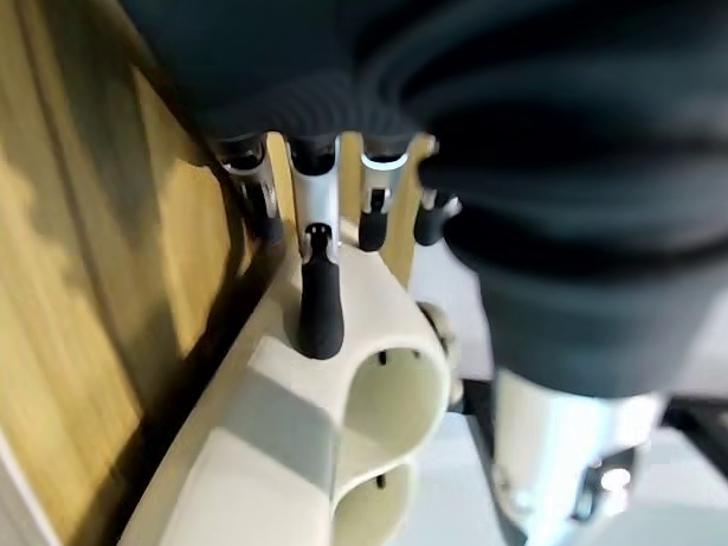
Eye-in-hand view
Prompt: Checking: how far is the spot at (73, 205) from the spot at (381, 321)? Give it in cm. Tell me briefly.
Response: I get 8.3 cm.

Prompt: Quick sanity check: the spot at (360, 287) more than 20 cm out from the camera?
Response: no

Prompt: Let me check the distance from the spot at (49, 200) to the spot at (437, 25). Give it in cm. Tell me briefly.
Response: About 7.2 cm, straight-line.

